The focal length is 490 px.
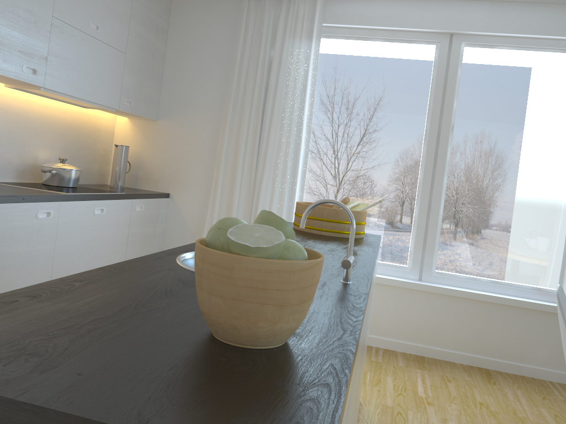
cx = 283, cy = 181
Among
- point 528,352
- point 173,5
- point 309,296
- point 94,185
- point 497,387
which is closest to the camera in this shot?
point 309,296

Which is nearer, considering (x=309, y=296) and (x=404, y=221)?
(x=309, y=296)

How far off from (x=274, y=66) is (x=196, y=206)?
1.32 m

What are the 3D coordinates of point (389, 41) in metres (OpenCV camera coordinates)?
(0.84, -1.10, 3.86)

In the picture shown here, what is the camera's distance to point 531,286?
11.8 ft

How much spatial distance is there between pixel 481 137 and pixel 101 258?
9.47ft

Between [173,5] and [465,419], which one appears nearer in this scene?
[465,419]

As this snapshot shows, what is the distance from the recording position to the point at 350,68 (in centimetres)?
394

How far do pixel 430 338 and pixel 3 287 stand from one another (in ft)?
9.43

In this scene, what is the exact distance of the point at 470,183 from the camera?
147 inches

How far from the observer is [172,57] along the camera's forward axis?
4183 millimetres

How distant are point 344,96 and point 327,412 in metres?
3.55

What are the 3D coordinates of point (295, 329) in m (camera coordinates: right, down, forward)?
(0.02, 0.23, 0.75)

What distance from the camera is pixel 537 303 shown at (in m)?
3.48

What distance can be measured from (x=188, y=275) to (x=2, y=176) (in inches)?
99.4

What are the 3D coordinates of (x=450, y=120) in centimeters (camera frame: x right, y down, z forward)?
(128, -47, 374)

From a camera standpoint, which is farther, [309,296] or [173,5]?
[173,5]

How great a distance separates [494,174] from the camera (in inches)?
145

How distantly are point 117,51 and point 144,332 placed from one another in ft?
10.4

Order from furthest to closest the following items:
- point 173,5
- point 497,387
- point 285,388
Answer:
1. point 173,5
2. point 497,387
3. point 285,388

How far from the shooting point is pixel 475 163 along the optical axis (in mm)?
3724

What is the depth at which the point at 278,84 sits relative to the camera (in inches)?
153

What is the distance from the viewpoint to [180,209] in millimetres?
4137
